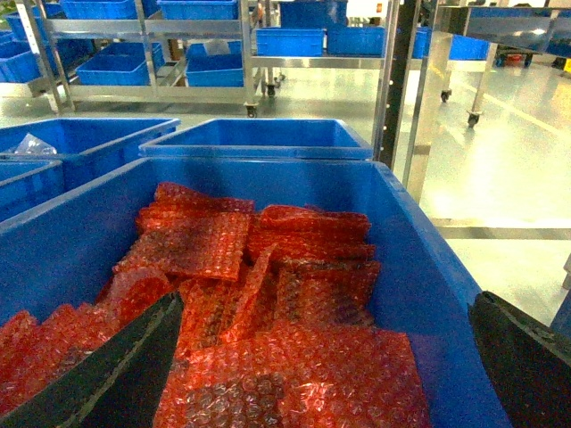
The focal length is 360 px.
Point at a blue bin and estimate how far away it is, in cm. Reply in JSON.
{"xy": [302, 138], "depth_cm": 94.5}
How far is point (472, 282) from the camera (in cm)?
22.2
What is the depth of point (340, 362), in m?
0.242
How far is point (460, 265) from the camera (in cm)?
24.1
